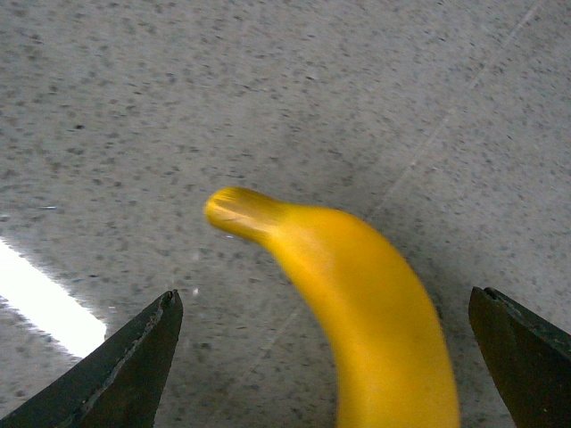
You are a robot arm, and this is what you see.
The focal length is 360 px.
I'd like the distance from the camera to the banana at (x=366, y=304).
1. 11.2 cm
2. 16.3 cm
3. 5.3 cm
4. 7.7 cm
1
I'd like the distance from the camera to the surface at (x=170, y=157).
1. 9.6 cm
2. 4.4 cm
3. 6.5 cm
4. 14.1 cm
4
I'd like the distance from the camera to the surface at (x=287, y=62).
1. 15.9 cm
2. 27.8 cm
1
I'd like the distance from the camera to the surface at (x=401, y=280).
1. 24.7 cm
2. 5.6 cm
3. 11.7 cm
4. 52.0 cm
3
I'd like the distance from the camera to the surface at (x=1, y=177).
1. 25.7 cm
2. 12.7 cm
2
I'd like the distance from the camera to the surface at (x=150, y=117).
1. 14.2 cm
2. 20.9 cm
1
